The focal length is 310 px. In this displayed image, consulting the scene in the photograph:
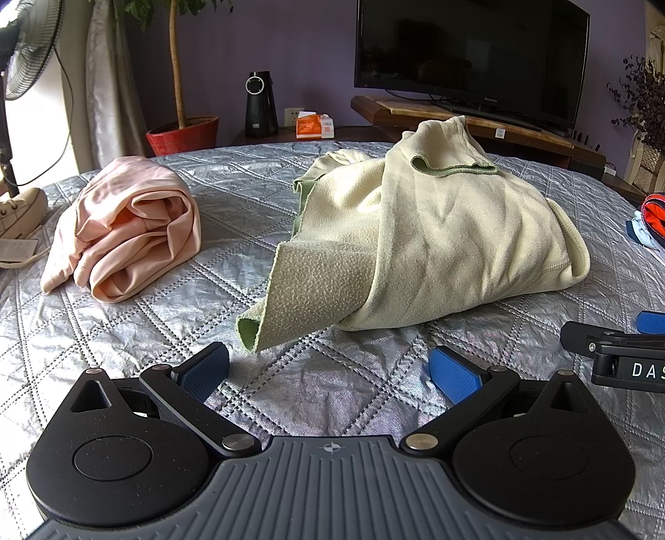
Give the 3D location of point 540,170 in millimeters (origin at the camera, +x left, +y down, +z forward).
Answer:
(-350, -179, 414)

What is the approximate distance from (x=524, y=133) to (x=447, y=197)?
944 millimetres

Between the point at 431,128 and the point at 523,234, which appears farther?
the point at 431,128

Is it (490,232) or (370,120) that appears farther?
(370,120)

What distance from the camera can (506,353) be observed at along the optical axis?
0.14 metres

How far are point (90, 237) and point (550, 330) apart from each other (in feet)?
1.00

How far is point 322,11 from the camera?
835mm

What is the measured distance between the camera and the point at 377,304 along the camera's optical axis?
129 millimetres

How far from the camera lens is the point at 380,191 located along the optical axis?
0.630 ft

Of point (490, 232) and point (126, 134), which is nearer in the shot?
point (490, 232)

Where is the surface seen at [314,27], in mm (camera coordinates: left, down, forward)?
(68, -926, 875)

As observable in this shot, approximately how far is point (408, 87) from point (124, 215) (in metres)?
0.94

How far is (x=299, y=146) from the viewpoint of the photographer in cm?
39.8

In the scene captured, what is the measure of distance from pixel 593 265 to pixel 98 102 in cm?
118.7

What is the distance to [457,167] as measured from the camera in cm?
18.6

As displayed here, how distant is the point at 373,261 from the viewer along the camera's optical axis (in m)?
0.13

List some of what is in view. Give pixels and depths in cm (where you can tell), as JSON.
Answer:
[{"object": "rolled pink garment", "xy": [128, 232], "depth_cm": 17.6}, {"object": "fan", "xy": [25, 45]}, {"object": "silver quilted bed cover", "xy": [332, 386], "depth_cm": 12.7}, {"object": "TV", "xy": [469, 57], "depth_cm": 76.2}, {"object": "red plant pot", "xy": [182, 135], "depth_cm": 73.2}, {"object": "black speaker", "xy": [260, 104], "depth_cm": 85.7}]

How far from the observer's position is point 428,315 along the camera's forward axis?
140 millimetres
